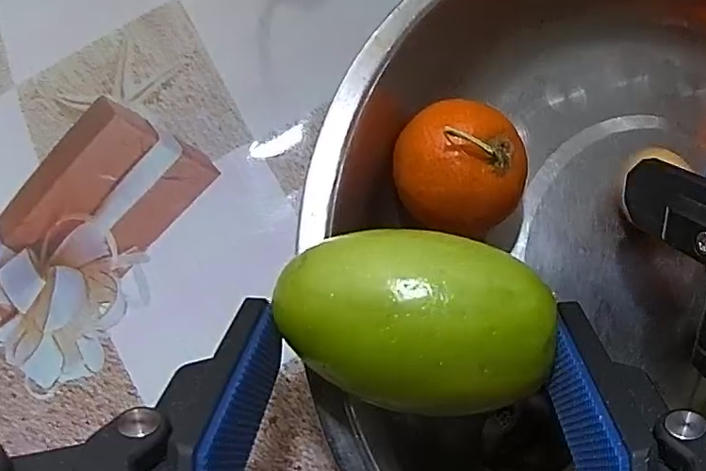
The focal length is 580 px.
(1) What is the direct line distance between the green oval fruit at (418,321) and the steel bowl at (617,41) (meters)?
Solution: 0.146
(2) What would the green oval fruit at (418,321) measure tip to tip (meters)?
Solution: 0.053
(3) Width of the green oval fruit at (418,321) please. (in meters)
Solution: 0.034
